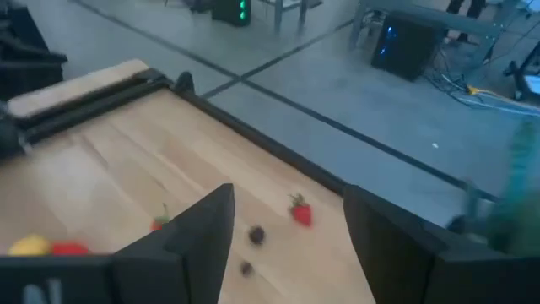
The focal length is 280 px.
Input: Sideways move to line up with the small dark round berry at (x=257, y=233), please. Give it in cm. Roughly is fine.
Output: Roughly 3 cm left for the small dark round berry at (x=257, y=233).
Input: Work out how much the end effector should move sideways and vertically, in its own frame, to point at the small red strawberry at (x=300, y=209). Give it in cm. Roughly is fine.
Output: To center the small red strawberry at (x=300, y=209) on the tool axis, the gripper moves 4 cm right and 18 cm down.
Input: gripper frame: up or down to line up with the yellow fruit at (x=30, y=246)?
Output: In the gripper's own frame, the vertical direction toward the yellow fruit at (x=30, y=246) is down.
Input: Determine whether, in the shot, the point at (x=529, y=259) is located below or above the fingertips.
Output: In the shot, the point at (x=529, y=259) is below the fingertips.
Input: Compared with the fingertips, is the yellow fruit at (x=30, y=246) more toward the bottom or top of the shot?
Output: The yellow fruit at (x=30, y=246) is nearer the bottom of the shot than the fingertips.
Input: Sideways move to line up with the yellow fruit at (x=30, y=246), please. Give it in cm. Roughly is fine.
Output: Roughly 32 cm left for the yellow fruit at (x=30, y=246).
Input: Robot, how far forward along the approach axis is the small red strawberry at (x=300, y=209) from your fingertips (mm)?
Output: Looks like 279 mm.
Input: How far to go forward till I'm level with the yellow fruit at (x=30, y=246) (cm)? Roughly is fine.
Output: The yellow fruit at (x=30, y=246): 19 cm.
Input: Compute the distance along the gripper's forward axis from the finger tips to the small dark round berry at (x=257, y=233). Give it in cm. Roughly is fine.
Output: 25 cm in the pointing direction.
